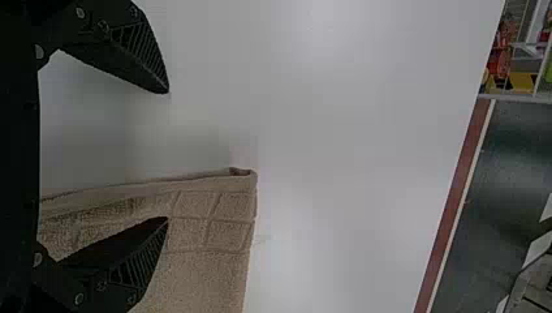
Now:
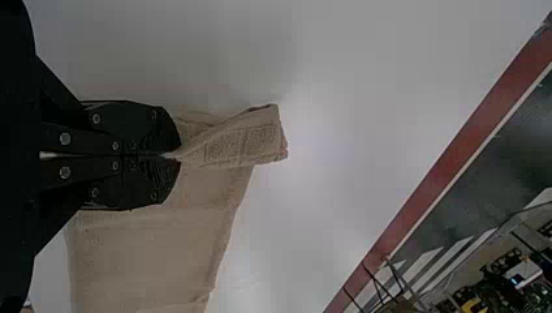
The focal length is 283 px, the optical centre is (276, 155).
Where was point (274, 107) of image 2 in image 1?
moved
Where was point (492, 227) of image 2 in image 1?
[503, 296]
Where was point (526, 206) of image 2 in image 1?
[523, 264]
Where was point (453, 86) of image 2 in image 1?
[423, 182]
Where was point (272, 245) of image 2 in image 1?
out of view
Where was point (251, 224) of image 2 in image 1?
out of view
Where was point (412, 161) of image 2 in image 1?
[408, 259]
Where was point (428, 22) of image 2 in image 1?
[386, 138]
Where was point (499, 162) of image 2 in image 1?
[479, 225]
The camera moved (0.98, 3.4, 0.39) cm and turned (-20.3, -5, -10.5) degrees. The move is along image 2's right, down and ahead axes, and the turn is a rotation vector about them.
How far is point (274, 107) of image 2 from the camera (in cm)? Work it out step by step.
In image 1: it moved, so can't triangulate
Depth by eye ≈ 26.8 cm
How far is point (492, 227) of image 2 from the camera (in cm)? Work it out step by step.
In image 1: (503, 296)
Lens distortion: small
Corrected for the turn = (503, 296) rotated by (20.3, 5, 10.5) degrees = (494, 229)
Disparity in x = 494 - 492 = 2 px, too small to triangulate
Depth by eye ≈ 497.6 cm
